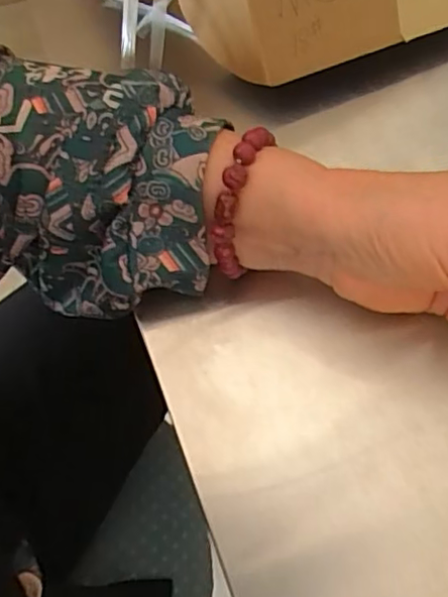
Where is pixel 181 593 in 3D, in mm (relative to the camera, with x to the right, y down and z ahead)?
(-32, 243, 563)

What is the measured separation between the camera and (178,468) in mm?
607

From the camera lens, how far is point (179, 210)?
0.272 meters

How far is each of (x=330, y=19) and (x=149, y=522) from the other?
0.454m

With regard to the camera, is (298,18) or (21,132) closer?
(21,132)

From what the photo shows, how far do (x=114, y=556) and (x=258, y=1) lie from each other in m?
0.461

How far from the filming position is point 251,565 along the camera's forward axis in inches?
10.59

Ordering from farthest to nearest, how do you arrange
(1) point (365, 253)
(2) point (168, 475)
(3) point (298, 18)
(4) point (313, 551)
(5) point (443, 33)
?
(2) point (168, 475)
(5) point (443, 33)
(3) point (298, 18)
(4) point (313, 551)
(1) point (365, 253)

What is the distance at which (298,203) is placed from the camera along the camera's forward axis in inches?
9.91

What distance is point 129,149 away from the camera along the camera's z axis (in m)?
0.261

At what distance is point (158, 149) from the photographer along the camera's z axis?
271 mm

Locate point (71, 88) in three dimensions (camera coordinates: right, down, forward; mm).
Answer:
(-73, -101, 285)

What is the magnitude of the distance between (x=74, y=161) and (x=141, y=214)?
0.038 metres

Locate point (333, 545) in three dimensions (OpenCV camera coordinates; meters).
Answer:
(0.047, 0.101, 0.266)

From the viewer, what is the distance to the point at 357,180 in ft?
0.807

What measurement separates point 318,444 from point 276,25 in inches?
8.92

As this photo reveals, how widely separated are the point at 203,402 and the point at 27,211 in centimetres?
12.2

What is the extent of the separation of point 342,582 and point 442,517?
49 mm

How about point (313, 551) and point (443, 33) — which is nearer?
point (313, 551)

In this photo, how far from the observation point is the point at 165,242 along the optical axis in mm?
282

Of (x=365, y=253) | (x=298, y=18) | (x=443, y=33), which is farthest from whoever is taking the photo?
(x=443, y=33)

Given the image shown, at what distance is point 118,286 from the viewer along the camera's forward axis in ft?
0.942

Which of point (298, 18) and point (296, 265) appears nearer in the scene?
point (296, 265)
